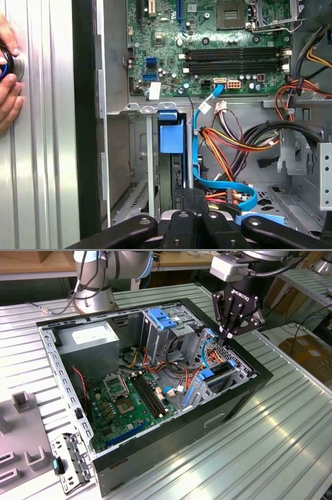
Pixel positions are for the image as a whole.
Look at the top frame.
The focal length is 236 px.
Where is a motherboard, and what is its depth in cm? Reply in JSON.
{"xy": [225, 30], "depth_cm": 35.5}
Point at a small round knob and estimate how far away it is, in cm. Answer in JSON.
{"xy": [14, 68], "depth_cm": 38.5}
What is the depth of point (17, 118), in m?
0.402
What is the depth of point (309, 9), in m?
0.305
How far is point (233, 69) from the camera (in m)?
0.349
